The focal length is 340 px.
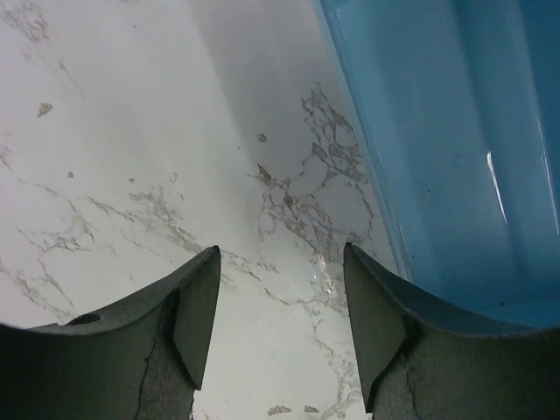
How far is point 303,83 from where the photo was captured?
162 millimetres

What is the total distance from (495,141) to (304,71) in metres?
0.092

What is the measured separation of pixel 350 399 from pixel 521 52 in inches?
7.88

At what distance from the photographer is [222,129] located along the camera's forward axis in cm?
17.5

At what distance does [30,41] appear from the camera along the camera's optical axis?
181 mm

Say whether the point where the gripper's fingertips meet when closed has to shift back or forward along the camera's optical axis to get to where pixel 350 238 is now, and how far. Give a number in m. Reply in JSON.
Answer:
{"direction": "forward", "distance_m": 0.030}

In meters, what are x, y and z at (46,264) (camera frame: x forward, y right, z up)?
(0.221, -0.155, -0.035)

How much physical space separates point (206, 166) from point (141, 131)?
40 millimetres

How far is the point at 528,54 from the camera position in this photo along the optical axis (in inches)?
5.50

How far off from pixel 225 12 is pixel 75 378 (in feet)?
0.526

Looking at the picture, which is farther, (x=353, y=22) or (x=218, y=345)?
(x=218, y=345)

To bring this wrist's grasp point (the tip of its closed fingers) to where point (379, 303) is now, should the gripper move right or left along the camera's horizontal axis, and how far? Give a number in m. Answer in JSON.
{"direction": "right", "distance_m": 0.028}

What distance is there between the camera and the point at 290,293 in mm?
194

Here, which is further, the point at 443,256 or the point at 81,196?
the point at 81,196

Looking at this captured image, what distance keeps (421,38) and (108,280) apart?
8.56 inches

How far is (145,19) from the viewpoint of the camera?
167 mm

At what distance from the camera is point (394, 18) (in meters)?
0.145

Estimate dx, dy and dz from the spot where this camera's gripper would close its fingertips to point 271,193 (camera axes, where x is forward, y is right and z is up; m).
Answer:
(0.031, -0.005, 0.028)

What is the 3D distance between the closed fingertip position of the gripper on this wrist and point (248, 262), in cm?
4.9

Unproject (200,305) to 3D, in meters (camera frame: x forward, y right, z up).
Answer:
(0.114, -0.028, -0.031)

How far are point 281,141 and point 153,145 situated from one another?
7.0 cm

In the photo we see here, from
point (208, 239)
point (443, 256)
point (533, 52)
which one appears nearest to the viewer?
point (533, 52)

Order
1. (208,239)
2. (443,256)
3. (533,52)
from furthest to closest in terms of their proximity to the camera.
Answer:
(208,239) → (443,256) → (533,52)

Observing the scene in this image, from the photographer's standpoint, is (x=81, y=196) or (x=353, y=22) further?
(x=81, y=196)

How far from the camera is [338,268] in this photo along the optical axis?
18.5 cm

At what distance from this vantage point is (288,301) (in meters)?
0.196

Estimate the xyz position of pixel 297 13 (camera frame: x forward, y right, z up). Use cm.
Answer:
(15.4, 0.5, 9.0)
